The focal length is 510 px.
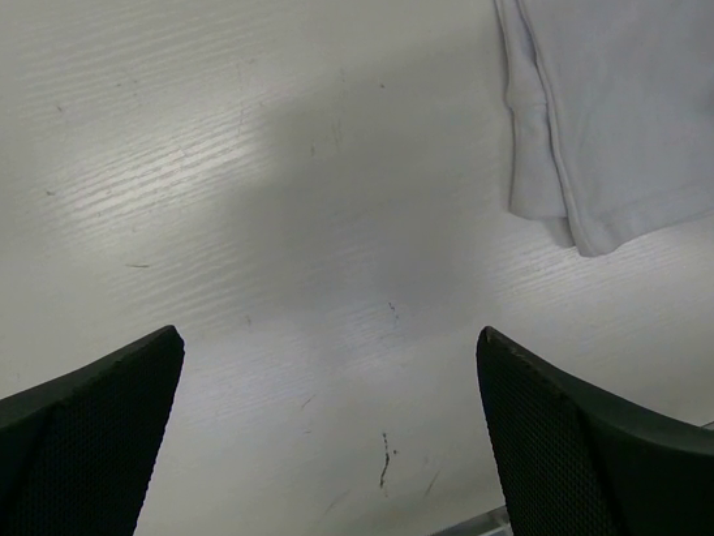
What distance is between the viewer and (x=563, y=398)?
9.1 centimetres

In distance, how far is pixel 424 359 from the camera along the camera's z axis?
31.5 centimetres

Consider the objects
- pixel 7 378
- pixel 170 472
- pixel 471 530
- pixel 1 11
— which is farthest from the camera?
pixel 471 530

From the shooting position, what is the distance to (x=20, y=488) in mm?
74

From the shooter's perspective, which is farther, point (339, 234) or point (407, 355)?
point (407, 355)

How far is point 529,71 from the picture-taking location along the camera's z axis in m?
0.281

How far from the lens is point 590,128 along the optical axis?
29.2 cm

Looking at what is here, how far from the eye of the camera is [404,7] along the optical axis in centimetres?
26.7

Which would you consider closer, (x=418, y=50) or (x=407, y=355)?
(x=418, y=50)

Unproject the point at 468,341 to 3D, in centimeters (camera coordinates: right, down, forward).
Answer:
(6.9, 4.5, 31.7)

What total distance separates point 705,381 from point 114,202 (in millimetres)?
394

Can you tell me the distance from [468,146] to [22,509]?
0.263 m

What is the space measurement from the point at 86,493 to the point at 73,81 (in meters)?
0.227

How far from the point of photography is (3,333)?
0.274 meters

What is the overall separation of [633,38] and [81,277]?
328 millimetres

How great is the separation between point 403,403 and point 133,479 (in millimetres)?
225

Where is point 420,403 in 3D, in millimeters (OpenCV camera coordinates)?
(40, 85, 322)

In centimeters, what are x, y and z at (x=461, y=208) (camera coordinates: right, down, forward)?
(6.0, -3.4, 29.6)

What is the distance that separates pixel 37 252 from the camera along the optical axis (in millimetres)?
267

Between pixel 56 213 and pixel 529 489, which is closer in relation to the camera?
pixel 529 489

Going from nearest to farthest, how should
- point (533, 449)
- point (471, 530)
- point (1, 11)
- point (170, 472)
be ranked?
point (533, 449) < point (1, 11) < point (170, 472) < point (471, 530)

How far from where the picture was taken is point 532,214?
303 millimetres

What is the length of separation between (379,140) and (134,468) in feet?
0.696
